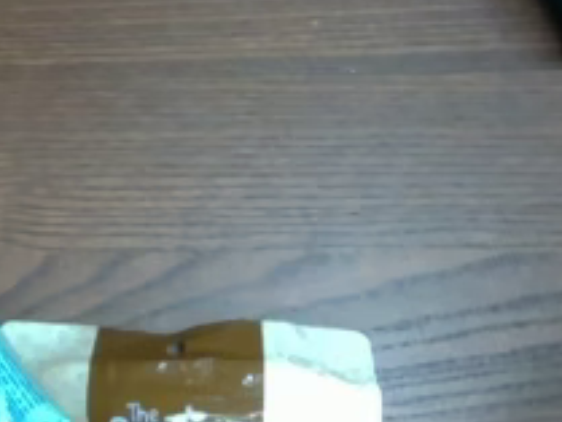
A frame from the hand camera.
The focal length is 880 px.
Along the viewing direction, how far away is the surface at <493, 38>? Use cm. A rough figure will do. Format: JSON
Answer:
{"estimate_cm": 43}
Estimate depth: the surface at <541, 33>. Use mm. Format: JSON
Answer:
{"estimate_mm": 435}
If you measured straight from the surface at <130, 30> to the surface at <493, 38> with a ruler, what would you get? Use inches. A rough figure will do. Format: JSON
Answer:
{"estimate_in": 6}
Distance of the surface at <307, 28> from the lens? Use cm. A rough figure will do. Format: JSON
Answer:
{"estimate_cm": 42}
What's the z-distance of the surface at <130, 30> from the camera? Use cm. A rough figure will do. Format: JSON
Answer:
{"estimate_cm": 41}
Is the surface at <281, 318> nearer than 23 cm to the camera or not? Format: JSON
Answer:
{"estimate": false}
